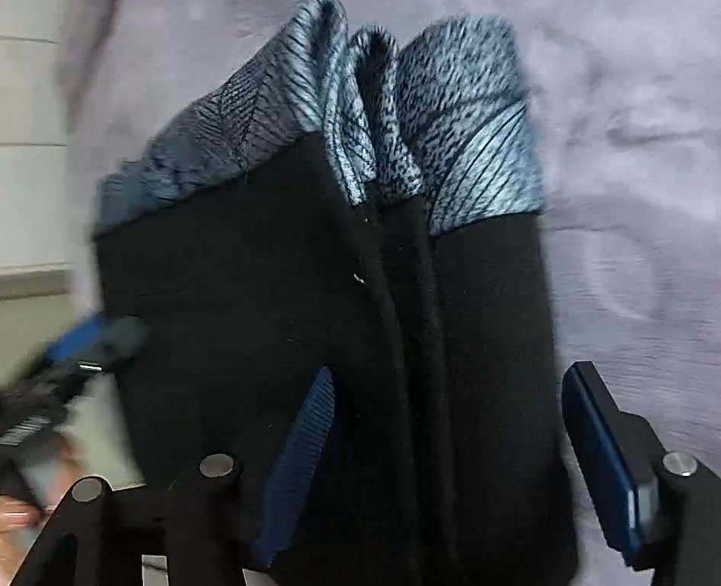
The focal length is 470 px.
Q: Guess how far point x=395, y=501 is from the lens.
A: Roughly 132 millimetres.
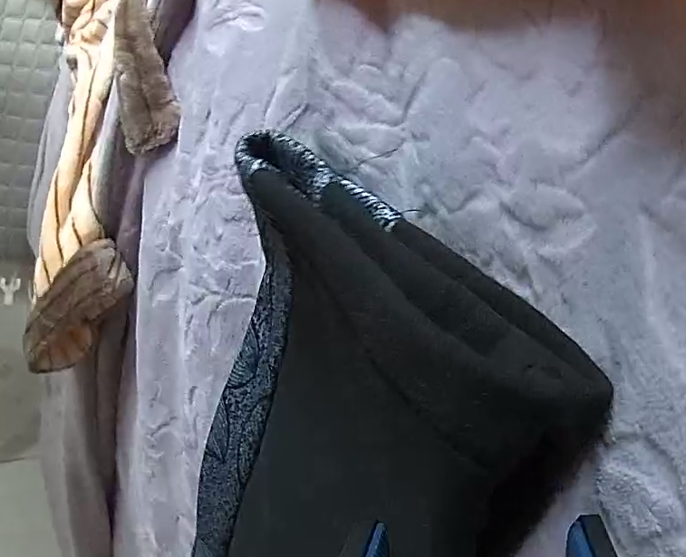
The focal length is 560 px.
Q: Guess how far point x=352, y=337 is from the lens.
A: Roughly 148 millimetres.
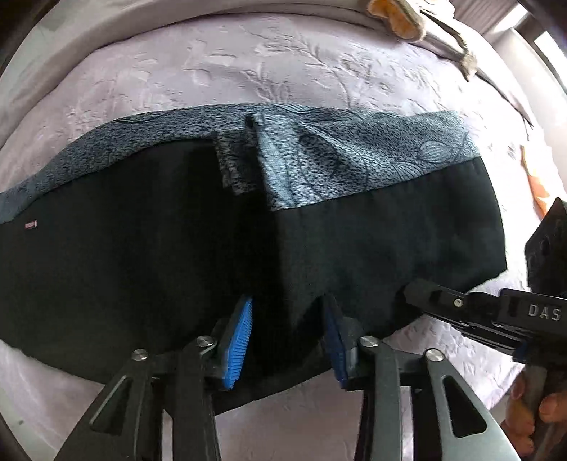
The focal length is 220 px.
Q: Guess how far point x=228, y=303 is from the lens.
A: Roughly 137 millimetres.
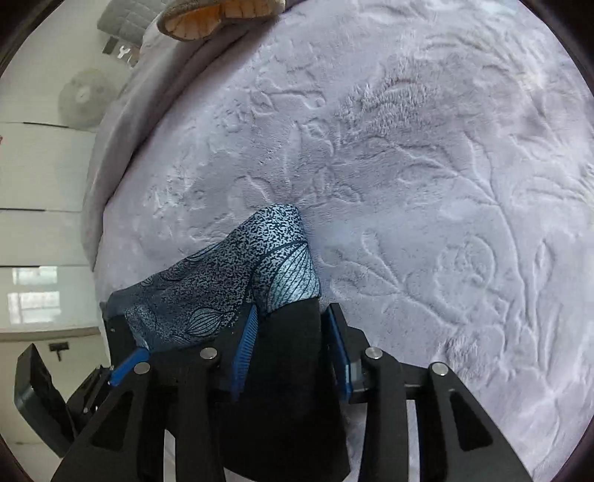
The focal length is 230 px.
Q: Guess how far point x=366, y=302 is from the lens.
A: Roughly 92 millimetres.
